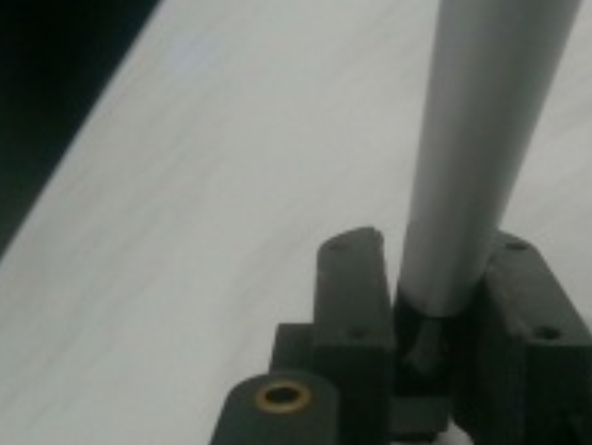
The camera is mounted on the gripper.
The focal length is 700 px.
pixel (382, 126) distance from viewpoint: 16.1 cm.
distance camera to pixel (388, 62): 17.0 cm.
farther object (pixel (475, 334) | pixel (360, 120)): Pixel (360, 120).
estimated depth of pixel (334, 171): 16.6 cm.
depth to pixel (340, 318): 8.0 cm.
